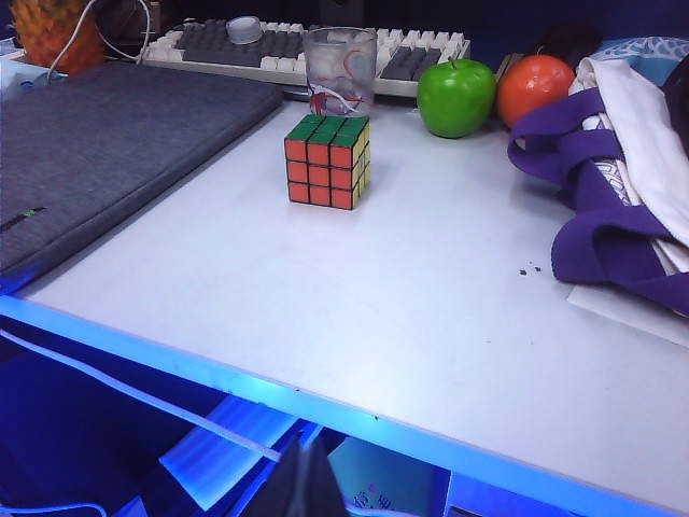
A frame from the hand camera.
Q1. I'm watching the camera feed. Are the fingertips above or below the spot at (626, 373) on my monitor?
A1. below

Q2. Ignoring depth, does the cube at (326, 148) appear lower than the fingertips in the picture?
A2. no

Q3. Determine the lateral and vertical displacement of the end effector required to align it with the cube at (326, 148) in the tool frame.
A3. 1.6cm left, 4.6cm down

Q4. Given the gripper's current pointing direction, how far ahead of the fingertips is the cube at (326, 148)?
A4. 30.9cm

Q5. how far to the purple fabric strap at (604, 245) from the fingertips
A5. 27.3cm

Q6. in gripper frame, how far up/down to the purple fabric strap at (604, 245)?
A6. 7.2cm down

